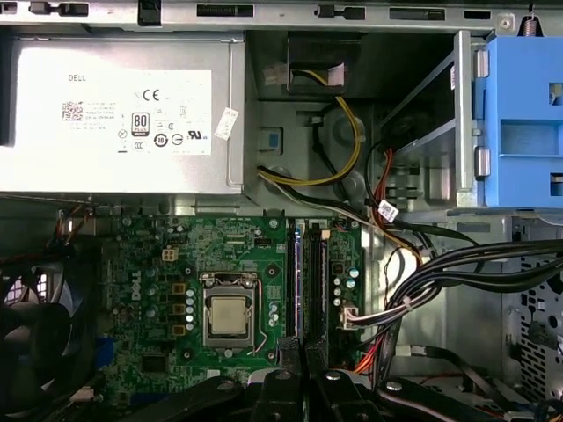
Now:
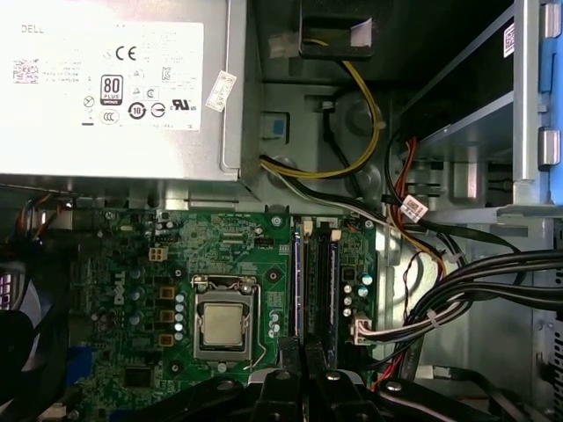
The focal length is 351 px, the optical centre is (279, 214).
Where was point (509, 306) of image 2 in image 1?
[481, 294]
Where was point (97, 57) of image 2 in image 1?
[128, 99]
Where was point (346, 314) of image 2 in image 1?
[336, 303]
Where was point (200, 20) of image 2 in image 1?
[208, 68]
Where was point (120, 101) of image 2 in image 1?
[147, 133]
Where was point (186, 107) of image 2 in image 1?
[200, 137]
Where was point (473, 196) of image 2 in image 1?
[447, 197]
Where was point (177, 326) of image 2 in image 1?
[188, 318]
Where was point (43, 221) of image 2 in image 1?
[70, 228]
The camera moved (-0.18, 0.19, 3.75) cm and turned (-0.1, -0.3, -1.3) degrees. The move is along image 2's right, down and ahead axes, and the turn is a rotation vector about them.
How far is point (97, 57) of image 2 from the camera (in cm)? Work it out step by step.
Same point in image 1: (128, 99)
Lens distortion: small
Corrected for the turn = (128, 99) rotated by (0.1, 0.3, 1.3) degrees = (133, 95)
Shift in y = 95 - 57 = 38 px
Pixels from centre = 95 - 214 = -119 px
Depth = (focal length * move down - pixels from centre * move ahead) / shift = (351 * 0.19 - (-119) * 3.75) / 38 = (66.69 - (-446.25)) / 38 = 512.94 / 38 = 13.5 cm
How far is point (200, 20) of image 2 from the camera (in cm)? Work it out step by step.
Same point in image 1: (208, 68)
Lens distortion: small
Corrected for the turn = (208, 68) rotated by (0.1, 0.3, 1.3) degrees = (213, 66)
Shift in y = 66 - 20 = 46 px
Pixels from centre = 66 - 214 = -148 px
Depth = (focal length * move down - pixels from centre * move ahead) / shift = (351 * 0.19 - (-148) * 3.75) / 46 = (66.69 - (-555)) / 46 = 621.69 / 46 = 13.5 cm
